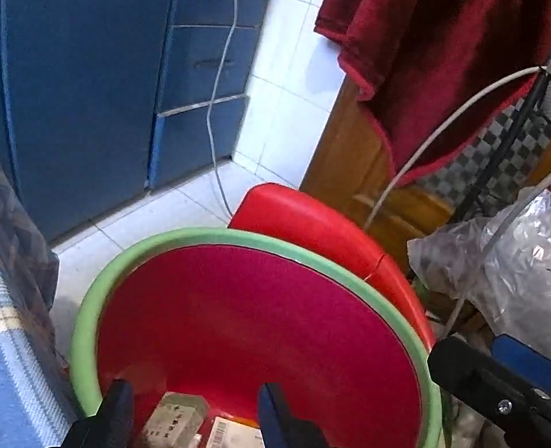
viewer distance to pixel (135, 202): 99 centimetres.
pixel (433, 205) depth estimate: 89 centimetres.
the red lid at (310, 232) depth estimate: 36 centimetres.
deeper of the white box at (236, 445) and pixel (435, 429): The white box at (236, 445).
